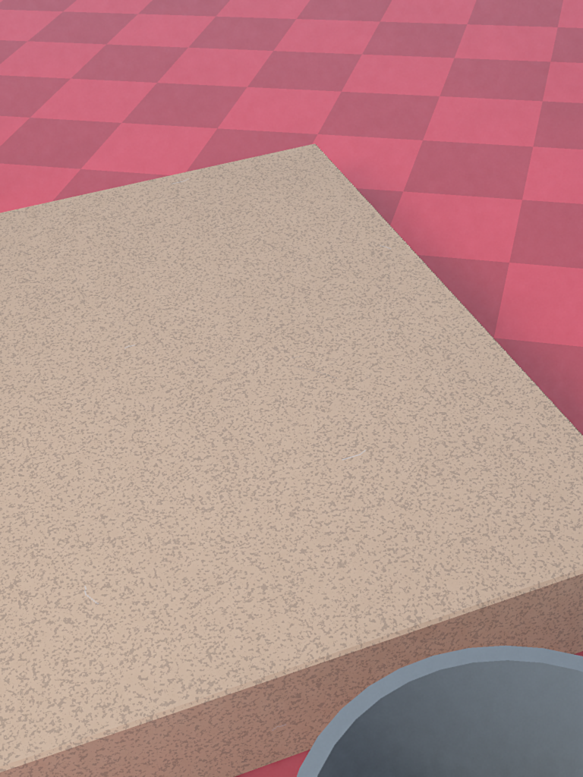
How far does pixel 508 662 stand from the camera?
0.585 feet

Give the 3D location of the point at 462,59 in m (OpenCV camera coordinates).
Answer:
(0.094, -0.180, 0.592)

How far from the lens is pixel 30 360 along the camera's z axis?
0.339 metres

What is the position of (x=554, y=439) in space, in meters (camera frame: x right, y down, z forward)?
(0.072, 0.014, 0.295)

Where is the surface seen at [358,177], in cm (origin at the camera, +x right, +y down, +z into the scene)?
(3.0, -9.5, 49.1)

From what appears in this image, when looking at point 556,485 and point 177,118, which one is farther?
point 177,118

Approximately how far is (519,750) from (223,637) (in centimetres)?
8.2

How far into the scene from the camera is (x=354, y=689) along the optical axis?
25.2cm

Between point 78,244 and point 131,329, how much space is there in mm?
62

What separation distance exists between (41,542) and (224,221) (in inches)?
6.49

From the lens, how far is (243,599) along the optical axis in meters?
0.257

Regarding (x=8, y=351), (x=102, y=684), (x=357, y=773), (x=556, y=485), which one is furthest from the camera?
(x=8, y=351)

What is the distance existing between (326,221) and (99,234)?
8.3 cm

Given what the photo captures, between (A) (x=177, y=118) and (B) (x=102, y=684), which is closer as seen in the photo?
(B) (x=102, y=684)

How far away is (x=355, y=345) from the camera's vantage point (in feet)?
1.097

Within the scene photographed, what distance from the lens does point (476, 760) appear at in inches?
7.48

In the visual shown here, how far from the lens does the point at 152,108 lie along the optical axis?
1.856ft

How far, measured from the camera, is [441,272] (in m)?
0.425

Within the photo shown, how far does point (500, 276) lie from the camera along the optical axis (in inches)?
16.51

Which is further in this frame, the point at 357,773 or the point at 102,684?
the point at 102,684

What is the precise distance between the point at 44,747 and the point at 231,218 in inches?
8.85

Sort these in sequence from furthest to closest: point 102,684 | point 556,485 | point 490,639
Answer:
1. point 556,485
2. point 490,639
3. point 102,684

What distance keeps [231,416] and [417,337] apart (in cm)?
6.6
